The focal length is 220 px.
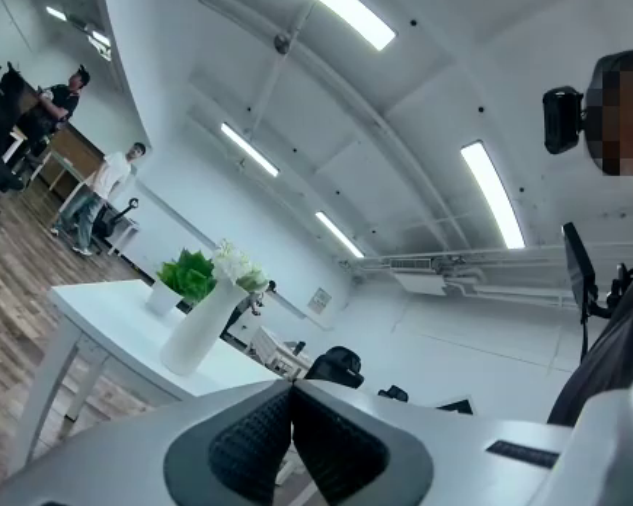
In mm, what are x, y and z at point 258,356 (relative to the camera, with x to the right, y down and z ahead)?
(-685, 1256, 2406)

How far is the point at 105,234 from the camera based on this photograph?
254.9cm

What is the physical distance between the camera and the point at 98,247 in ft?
8.475

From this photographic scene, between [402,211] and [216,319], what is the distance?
3.570 m

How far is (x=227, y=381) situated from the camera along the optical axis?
548 mm

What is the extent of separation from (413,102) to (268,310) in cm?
416.8

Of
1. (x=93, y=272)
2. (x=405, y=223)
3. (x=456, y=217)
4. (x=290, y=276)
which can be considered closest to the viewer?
(x=93, y=272)

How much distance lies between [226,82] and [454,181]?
12.498ft

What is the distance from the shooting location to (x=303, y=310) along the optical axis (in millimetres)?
4684

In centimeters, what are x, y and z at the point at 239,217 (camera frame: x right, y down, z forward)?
(-153.4, -73.4, 421.8)

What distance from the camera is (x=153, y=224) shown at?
3.486m

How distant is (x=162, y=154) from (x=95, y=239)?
209.2 cm

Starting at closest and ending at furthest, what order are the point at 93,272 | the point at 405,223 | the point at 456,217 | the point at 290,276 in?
the point at 93,272
the point at 456,217
the point at 405,223
the point at 290,276

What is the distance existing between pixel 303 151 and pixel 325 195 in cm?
87.2

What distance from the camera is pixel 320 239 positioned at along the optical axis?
4948 millimetres

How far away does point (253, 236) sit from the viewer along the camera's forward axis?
14.184ft

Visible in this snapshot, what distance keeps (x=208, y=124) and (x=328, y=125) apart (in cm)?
259.0

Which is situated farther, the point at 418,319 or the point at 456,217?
the point at 418,319

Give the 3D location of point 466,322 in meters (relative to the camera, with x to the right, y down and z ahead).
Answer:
(2.377, 1.040, 3.064)

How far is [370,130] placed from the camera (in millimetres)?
2579

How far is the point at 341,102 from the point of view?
7.942ft

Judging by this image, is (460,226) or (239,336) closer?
(460,226)

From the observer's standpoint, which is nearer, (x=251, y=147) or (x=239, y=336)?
(x=251, y=147)
